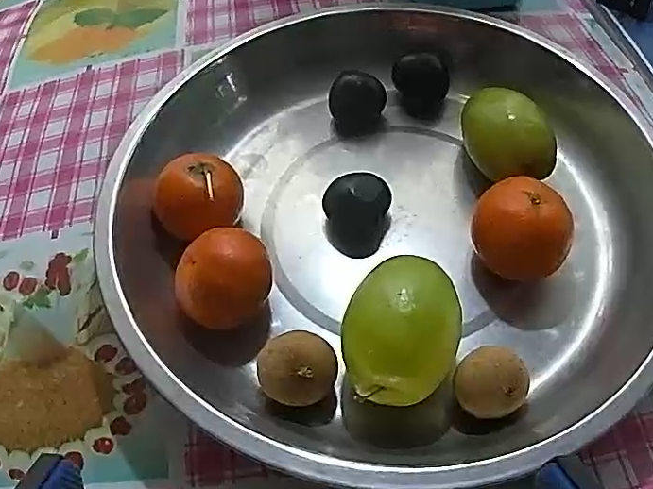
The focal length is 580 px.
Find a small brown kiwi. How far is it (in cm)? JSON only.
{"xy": [294, 368], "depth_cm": 18.5}
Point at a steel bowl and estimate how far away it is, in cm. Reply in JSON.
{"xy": [598, 329], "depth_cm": 19.7}
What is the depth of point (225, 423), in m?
0.165
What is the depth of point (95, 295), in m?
0.233
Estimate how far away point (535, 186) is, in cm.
19.9
